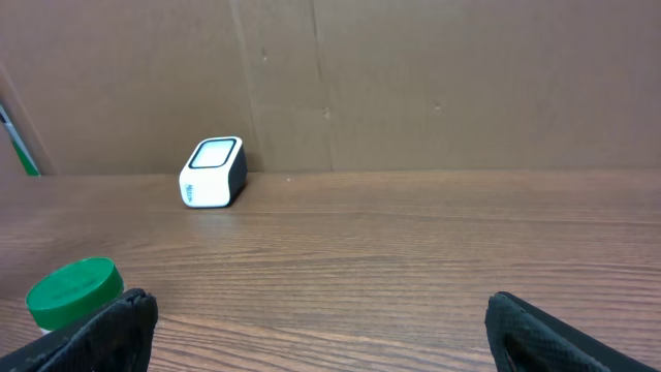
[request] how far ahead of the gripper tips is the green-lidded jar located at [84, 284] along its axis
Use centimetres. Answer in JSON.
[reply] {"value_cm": 15.0}
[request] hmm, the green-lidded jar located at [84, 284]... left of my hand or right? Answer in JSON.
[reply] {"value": "left"}
